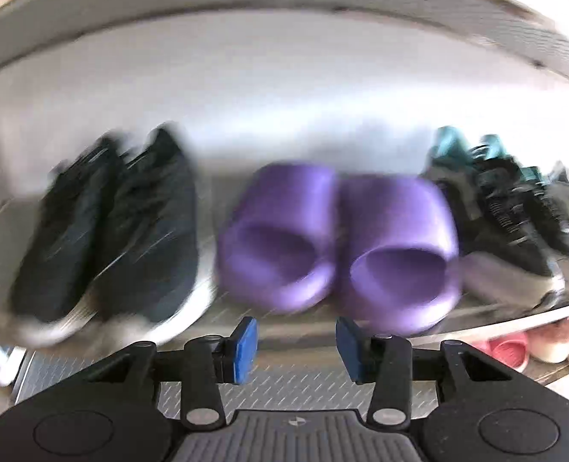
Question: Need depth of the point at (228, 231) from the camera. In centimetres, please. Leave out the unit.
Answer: 25.0

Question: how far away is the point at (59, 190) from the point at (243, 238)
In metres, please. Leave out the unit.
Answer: 0.198

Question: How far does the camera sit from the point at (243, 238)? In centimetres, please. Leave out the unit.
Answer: 24.3

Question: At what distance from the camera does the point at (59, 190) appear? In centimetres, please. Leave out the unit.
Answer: 25.6

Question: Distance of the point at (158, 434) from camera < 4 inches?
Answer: Yes

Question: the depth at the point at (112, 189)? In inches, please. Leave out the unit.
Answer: 10.4

